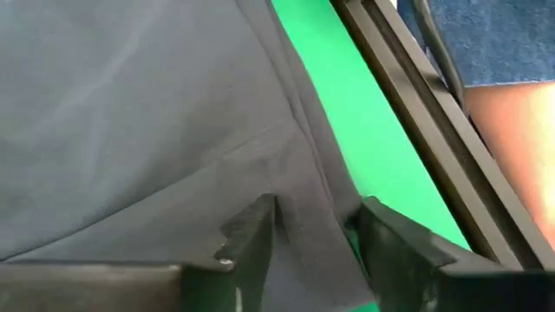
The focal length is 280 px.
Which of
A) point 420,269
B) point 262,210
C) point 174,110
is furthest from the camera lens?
point 174,110

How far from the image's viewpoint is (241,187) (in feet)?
0.362

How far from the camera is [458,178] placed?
10.7 cm

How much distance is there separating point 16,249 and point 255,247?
0.114m

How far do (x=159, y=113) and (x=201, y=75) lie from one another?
2.5cm

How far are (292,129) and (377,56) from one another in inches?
2.16

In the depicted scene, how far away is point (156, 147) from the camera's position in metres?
0.120

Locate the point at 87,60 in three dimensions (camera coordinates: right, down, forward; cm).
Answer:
(-9.6, -4.9, 13.8)

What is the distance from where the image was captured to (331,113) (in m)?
0.122

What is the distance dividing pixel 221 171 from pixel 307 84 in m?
0.050

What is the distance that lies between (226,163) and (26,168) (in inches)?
3.72

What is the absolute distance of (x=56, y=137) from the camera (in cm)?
12.9

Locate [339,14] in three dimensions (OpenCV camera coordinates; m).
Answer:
(0.029, -0.069, 0.134)

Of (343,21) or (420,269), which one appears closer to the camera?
(420,269)

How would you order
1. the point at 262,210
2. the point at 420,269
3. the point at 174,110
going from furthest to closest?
the point at 174,110 → the point at 262,210 → the point at 420,269

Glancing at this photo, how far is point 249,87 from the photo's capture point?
12.0 cm

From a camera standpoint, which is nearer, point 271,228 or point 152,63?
point 271,228

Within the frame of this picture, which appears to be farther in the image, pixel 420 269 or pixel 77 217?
pixel 77 217

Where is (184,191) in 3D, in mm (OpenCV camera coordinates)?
(-39, 13, 114)

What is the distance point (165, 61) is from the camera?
0.130m

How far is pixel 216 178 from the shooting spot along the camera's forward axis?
0.113m

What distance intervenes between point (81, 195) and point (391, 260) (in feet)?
0.408

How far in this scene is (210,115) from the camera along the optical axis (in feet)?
0.395
